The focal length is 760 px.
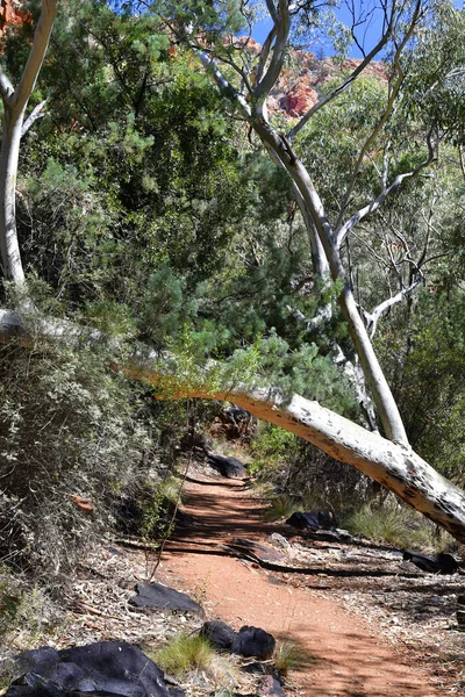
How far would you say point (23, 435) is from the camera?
18.4 feet

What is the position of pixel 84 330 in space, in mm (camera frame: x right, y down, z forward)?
(-1153, -140, 5922)

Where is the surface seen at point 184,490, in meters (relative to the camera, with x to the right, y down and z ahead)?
(-0.82, 2.43, 13.02)

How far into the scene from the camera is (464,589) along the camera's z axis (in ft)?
26.7

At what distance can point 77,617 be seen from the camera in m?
5.37

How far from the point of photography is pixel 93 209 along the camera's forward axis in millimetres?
7152

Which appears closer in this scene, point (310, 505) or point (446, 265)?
point (310, 505)

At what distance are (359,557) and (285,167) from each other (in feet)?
17.5

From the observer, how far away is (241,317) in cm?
809

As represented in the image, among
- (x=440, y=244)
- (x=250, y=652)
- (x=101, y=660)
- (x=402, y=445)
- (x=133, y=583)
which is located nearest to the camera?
(x=101, y=660)

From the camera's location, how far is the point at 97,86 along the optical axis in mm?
8859

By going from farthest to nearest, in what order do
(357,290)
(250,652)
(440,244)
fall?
(440,244)
(357,290)
(250,652)

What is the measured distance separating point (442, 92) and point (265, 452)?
6.56 metres

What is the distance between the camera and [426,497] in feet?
25.9

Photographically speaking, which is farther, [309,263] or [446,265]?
[446,265]

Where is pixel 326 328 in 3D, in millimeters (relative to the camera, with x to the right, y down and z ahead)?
(1168, -254, 9500)

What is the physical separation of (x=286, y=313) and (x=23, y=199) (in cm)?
318

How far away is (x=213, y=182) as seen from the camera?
916 cm

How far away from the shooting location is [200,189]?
9141mm

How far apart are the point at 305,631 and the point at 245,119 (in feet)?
22.0

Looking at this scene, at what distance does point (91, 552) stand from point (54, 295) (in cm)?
221

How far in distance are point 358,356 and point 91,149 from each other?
4.15 meters

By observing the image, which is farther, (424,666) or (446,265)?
(446,265)
